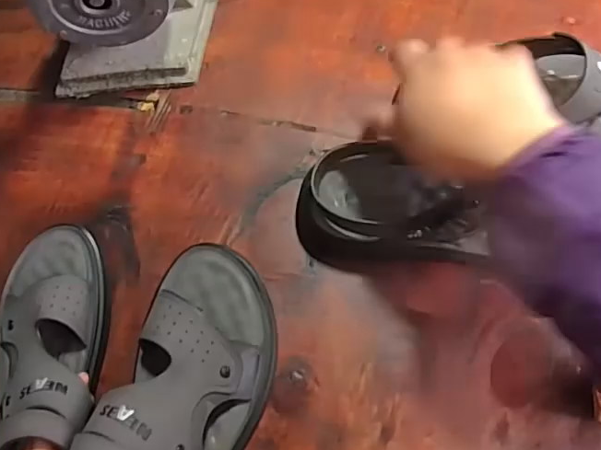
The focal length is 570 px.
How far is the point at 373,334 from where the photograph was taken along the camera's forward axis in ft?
1.386

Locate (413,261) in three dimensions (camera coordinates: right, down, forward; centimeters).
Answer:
(8.7, 2.8, 43.0)

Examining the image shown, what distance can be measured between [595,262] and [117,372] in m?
0.354

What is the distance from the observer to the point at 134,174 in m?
0.474

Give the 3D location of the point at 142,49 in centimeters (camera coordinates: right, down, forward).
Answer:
(-15.0, -16.0, 48.6)

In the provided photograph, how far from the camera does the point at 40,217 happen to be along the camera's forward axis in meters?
0.466

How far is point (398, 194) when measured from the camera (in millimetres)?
422

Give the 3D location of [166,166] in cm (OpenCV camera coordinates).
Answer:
(-11.5, -5.2, 47.3)

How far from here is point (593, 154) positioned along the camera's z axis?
260 mm

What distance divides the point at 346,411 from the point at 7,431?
25.3cm

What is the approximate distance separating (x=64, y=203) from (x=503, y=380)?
397 mm

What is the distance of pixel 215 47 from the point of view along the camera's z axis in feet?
1.673

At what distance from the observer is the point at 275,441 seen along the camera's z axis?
15.71 inches

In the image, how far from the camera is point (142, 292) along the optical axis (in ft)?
1.452

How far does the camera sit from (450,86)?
30.8 centimetres
